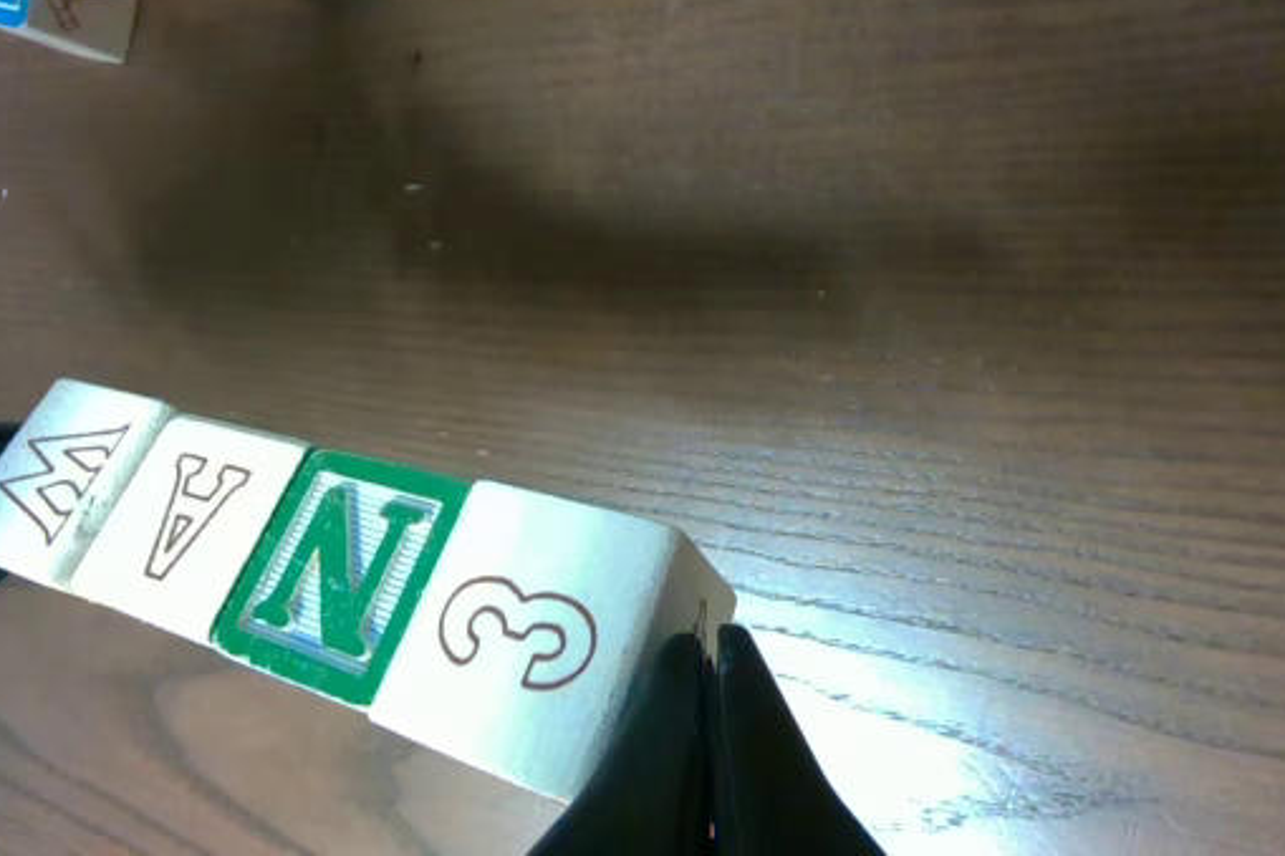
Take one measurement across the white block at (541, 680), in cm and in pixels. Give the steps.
Real size ~ 3.0 cm
Endpoints: (499, 774), (619, 512)
Size in pixels = sqrt((619 - 499)**2 + (774 - 512)**2) = 288 px
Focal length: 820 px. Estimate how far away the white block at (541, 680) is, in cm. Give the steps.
Distance from the camera = focal length * real size / size in pixels = 820 * 3.0 / 288 = 8.5 cm
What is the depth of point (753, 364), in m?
0.19
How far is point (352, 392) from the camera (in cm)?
23.4
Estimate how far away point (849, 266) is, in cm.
18.6
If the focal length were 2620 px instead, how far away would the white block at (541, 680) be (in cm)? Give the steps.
Distance from the camera = focal length * real size / size in pixels = 2620 * 3.0 / 288 = 27.3 cm
